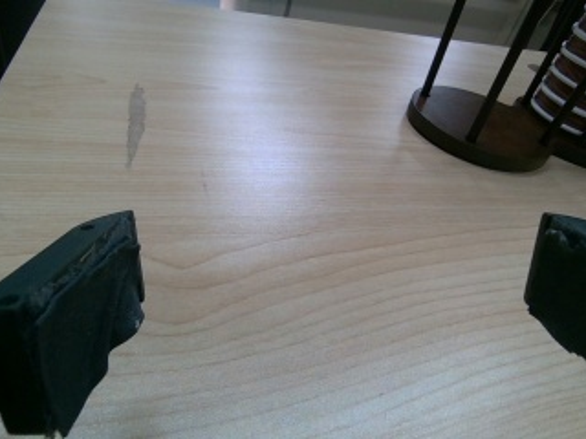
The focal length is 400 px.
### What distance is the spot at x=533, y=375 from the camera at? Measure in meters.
Its depth is about 0.148 meters.

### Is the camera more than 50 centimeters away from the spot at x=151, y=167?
No

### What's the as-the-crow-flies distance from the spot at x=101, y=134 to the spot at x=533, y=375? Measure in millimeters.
226 millimeters

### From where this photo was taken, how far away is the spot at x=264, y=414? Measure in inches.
Approximately 4.7 inches.

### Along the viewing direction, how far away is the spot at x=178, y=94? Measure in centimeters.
Roughly 25.9 centimeters.

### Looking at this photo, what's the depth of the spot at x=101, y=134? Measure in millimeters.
It's 209 millimeters away.

